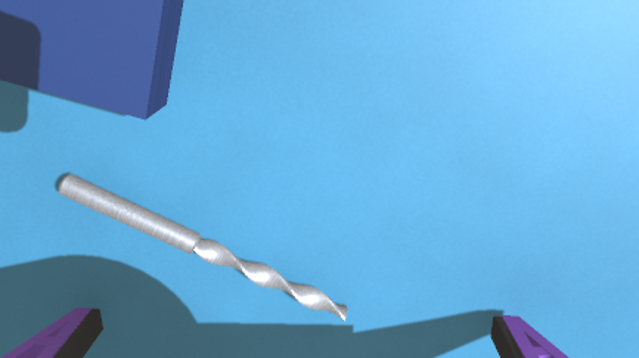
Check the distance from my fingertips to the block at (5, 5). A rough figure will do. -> About 4 inches
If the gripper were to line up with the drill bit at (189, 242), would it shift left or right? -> Left
